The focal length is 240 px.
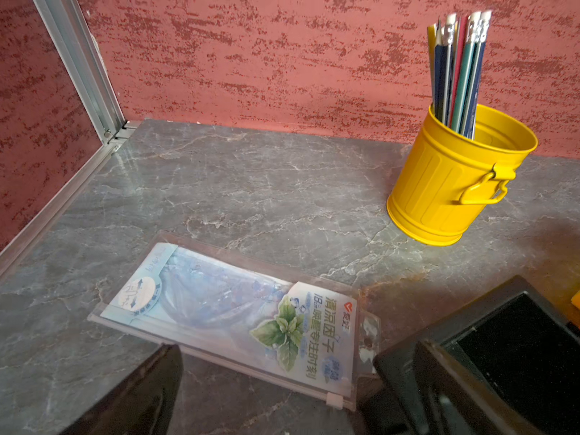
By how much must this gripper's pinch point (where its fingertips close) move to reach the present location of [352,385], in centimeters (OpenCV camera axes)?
(4.1, 6.1, 7.6)

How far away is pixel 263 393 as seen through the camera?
0.548 ft

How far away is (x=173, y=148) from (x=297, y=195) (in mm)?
193

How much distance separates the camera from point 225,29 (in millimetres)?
339

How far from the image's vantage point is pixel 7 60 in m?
0.27

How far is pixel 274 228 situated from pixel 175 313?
0.12 m

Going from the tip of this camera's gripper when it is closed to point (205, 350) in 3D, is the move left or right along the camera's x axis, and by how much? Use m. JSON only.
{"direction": "left", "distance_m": 0.065}

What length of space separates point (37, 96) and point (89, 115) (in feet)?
0.25

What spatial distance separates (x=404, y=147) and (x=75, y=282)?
0.45 metres

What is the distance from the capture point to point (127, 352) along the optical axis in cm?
18.1

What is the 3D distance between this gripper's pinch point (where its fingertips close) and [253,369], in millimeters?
99

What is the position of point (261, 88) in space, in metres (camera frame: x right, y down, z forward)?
(-0.045, -0.193, 0.392)

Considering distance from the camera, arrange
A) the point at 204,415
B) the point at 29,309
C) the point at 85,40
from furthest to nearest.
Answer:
1. the point at 85,40
2. the point at 29,309
3. the point at 204,415

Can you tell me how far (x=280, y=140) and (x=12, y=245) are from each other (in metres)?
0.33

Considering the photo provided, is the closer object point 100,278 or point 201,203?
point 100,278

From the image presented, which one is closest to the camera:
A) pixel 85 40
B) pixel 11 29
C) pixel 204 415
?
pixel 204 415

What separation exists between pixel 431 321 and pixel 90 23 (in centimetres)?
53.0

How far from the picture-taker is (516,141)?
225mm

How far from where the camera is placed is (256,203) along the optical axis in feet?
0.96

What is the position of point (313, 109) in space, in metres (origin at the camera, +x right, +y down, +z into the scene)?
(0.041, -0.172, 0.413)

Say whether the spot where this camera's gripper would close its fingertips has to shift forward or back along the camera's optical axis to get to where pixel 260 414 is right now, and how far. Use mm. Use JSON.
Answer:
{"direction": "forward", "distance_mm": 64}

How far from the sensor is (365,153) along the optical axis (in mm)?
386

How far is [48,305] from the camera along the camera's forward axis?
7.87 inches

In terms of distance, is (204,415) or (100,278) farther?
(100,278)

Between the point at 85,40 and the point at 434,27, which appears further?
the point at 85,40

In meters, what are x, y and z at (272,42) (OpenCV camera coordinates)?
(-0.025, -0.234, 0.348)

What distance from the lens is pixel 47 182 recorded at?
12.92 inches
